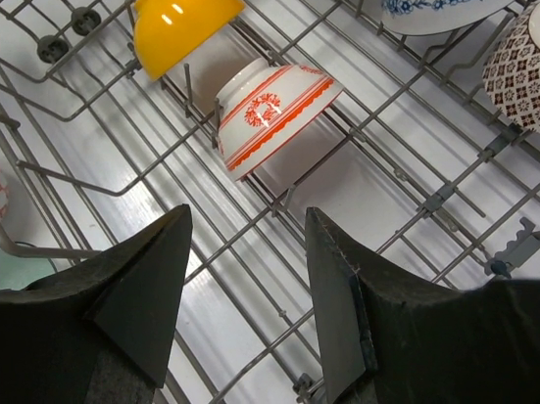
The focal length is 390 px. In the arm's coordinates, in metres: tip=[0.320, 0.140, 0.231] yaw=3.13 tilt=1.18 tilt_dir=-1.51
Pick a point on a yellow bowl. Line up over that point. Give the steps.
Yellow bowl: at (183, 8)
Where the gripper would land: (301, 254)
Offset right in the picture ≈ -0.074 m
Offset up in the picture ≈ 0.183 m
Picture right, in the arm's axes = (cos(yaw), sin(yaw)) = (cos(3.13), sin(3.13)) = (-1.000, 0.012)
Picture up, in the arm's axes = (-sin(yaw), cos(yaw)) = (-0.012, -1.000)
Move = offset right · picture right + offset up · picture up = -0.074 · (-1.000, 0.012) + 0.183 · (-0.012, -1.000) = (0.072, -0.184) m
New position = tip + move = (0.320, 0.140) + (0.072, -0.184) = (0.392, -0.044) m
Length of the move = √(0.072² + (-0.184)²) = 0.198 m
Lined up to begin with (within 0.02 m)? 0.198 ≥ 0.02, so no
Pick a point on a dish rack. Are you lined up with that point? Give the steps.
Dish rack: at (107, 147)
Where the gripper would land: (301, 254)
Offset right in the picture ≈ -0.210 m
Offset up in the picture ≈ 0.120 m
Picture right, in the arm's axes = (cos(yaw), sin(yaw)) = (cos(3.13), sin(3.13)) = (-1.000, 0.012)
Picture up, in the arm's axes = (-sin(yaw), cos(yaw)) = (-0.012, -1.000)
Move = offset right · picture right + offset up · picture up = -0.210 · (-1.000, 0.012) + 0.120 · (-0.012, -1.000) = (0.209, -0.123) m
New position = tip + move = (0.320, 0.140) + (0.209, -0.123) = (0.529, 0.017) m
Length of the move = √(0.209² + (-0.123)²) = 0.243 m
Lined up (within 0.02 m)? 0.243 ≥ 0.02, so no
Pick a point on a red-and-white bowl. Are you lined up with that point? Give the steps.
Red-and-white bowl: at (270, 103)
Where the gripper would land: (301, 254)
Offset right in the picture ≈ -0.005 m
Offset up in the picture ≈ 0.092 m
Picture right, in the arm's axes = (cos(yaw), sin(yaw)) = (cos(3.13), sin(3.13)) = (-1.000, 0.012)
Picture up, in the arm's axes = (-sin(yaw), cos(yaw)) = (-0.012, -1.000)
Move = offset right · picture right + offset up · picture up = -0.005 · (-1.000, 0.012) + 0.092 · (-0.012, -1.000) = (0.004, -0.092) m
New position = tip + move = (0.320, 0.140) + (0.004, -0.092) = (0.324, 0.048) m
Length of the move = √(0.004² + (-0.092)²) = 0.092 m
Lined up (within 0.02 m)? 0.092 ≥ 0.02, so no
